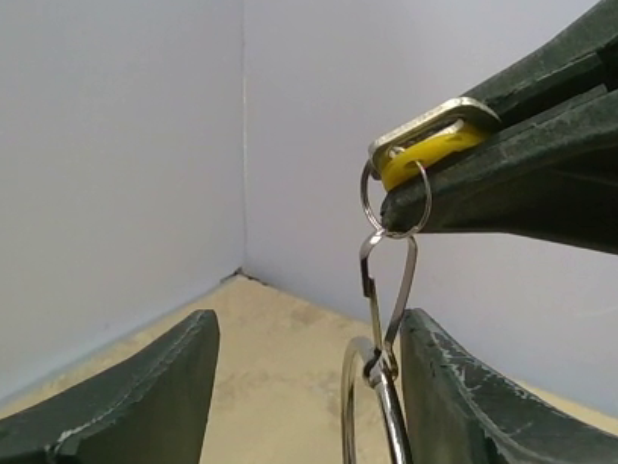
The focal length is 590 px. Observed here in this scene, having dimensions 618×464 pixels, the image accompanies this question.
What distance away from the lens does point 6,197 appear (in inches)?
25.16

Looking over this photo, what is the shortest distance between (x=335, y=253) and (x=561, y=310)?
32.7 centimetres

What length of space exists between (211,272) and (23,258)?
0.309 meters

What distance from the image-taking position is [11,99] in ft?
2.026

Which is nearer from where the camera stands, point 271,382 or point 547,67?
point 547,67

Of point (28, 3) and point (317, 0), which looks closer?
point (28, 3)

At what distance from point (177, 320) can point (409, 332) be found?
2.416 ft

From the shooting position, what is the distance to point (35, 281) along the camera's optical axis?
69.1cm

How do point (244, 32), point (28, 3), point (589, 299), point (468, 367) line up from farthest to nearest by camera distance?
point (244, 32) > point (589, 299) > point (28, 3) > point (468, 367)

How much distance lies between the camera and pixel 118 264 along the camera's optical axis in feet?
2.557

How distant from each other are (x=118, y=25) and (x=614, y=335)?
0.676 metres

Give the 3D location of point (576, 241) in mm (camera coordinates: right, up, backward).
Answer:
(61, -2, -131)

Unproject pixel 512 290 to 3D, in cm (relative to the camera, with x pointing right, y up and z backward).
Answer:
(25.2, -7.2, -71.7)

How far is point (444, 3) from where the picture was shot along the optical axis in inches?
26.21

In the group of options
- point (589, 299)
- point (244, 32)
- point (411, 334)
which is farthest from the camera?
point (244, 32)

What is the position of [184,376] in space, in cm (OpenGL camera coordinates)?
(-2.3, -2.7, -11.3)

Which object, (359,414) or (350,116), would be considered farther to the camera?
(350,116)

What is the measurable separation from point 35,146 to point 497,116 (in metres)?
0.639

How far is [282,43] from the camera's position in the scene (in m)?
0.821

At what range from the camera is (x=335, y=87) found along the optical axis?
0.790 m

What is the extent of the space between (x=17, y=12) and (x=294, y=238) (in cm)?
47.4

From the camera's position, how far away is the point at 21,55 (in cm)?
61.3

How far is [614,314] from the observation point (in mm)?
649
